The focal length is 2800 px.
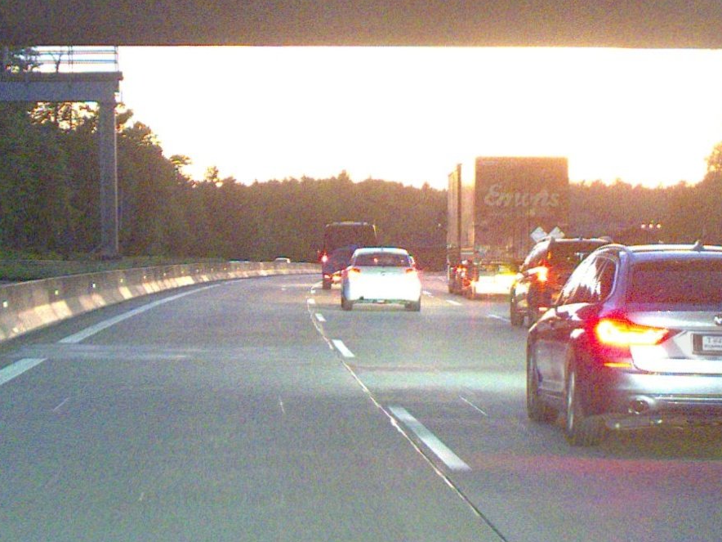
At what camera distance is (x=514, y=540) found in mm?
13588

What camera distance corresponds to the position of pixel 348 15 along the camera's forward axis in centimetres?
4525

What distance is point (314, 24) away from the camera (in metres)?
46.5

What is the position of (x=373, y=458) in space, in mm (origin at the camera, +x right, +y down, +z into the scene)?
(86, 1229, 18566)

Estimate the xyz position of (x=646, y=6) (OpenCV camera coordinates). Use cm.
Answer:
(459, -424, 4531)

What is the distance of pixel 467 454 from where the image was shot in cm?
1885

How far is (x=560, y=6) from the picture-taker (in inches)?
1783

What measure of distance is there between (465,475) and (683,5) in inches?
1142

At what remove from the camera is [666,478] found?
1729 centimetres

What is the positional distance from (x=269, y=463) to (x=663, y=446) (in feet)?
10.5

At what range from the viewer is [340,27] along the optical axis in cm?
4721

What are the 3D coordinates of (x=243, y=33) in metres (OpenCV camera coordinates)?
(-2.03, -4.07, 48.29)

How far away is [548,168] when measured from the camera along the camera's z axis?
75.1 m

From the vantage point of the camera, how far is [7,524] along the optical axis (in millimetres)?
14082

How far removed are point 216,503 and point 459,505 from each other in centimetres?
133
